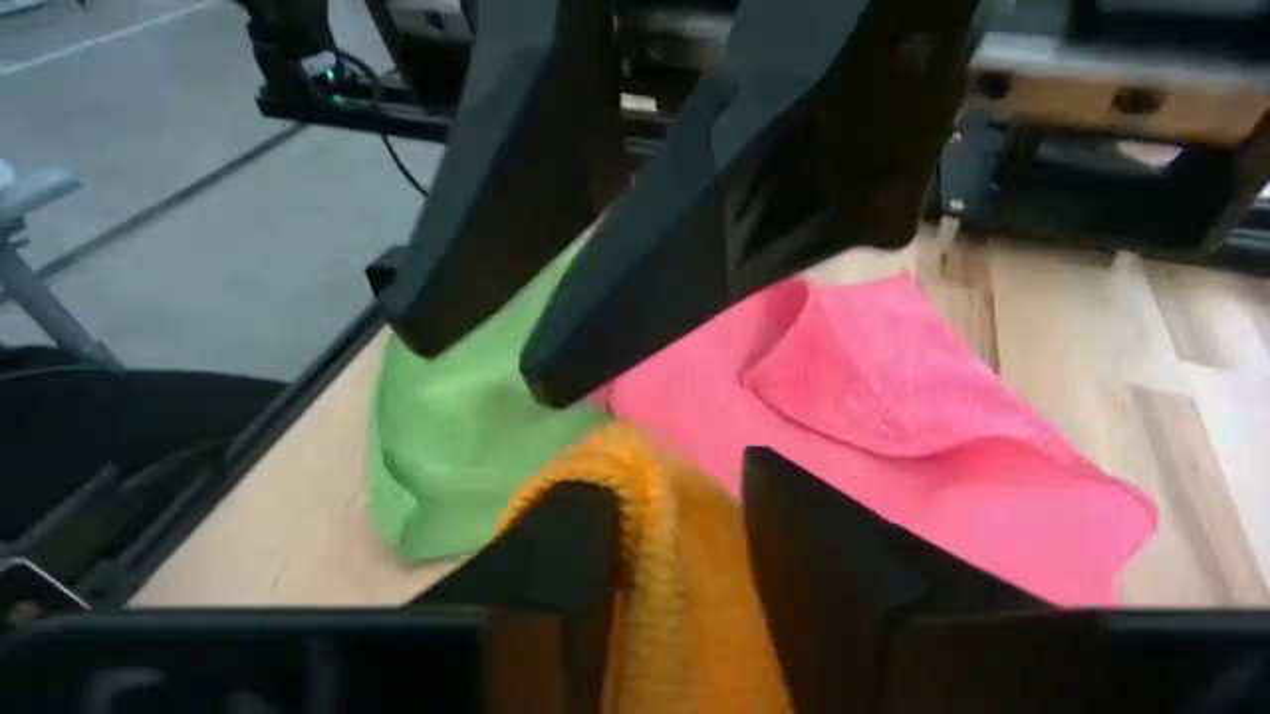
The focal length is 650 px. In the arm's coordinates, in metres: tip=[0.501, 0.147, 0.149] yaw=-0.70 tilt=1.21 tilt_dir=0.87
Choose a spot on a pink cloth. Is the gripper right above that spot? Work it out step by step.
Pink cloth: at (830, 375)
Spot straight below the gripper: (692, 469)
Error right in the image ~ 0.081 m
Error up in the image ~ 0.145 m
Image right, in the arm's axes = (cos(yaw), sin(yaw)) = (cos(-0.70), sin(-0.70)) = (0.765, -0.644)
Image up, in the arm's axes = (-sin(yaw), cos(yaw)) = (0.644, 0.765)
Move = error right * image right + error up * image up = 0.081 * (0.765, -0.644) + 0.145 * (0.644, 0.765) = (0.155, 0.059) m
Goal = tip + move = (0.501, 0.147) + (0.155, 0.059) = (0.656, 0.206) m
Distance to move = sqrt(0.155**2 + 0.059**2) = 0.166 m
Lined up (within 0.02 m)? 0.166 >= 0.02, so no
